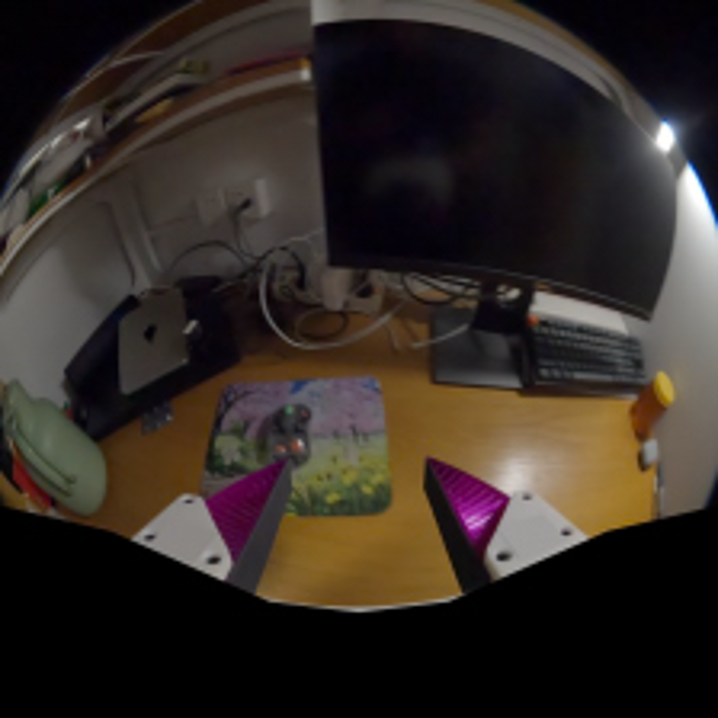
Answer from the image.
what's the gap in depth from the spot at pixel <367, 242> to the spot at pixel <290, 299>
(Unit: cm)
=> 28.0 cm.
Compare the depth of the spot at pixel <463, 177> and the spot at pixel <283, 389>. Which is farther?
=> The spot at pixel <283, 389>.
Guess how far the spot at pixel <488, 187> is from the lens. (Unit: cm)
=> 23.2 cm.
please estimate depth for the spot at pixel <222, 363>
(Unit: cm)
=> 45.1 cm.
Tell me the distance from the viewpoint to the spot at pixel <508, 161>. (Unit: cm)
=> 20.5 cm.
